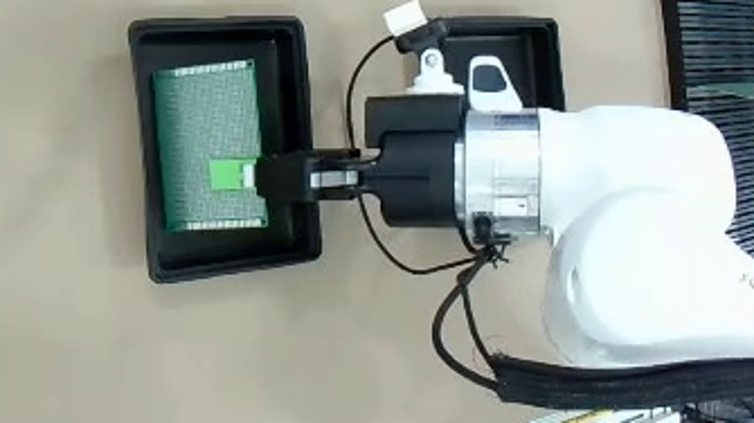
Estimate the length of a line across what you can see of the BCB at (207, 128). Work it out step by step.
Physical size ≈ 12.5 cm
Edge pixels: (203, 67), (215, 228)
Apparent size = √((215 - 203)² + (228 - 67)²) = 161 px
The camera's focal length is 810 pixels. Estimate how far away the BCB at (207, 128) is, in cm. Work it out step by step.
Depth = focal length · physical size / apparent size = 810 · 12.5 / 161 = 62.9 cm
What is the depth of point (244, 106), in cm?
62.9
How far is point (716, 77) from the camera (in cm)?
84.1
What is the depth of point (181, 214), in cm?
61.3
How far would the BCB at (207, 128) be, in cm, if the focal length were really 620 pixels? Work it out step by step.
Depth = focal length · physical size / apparent size = 620 · 12.5 / 161 = 48.1 cm
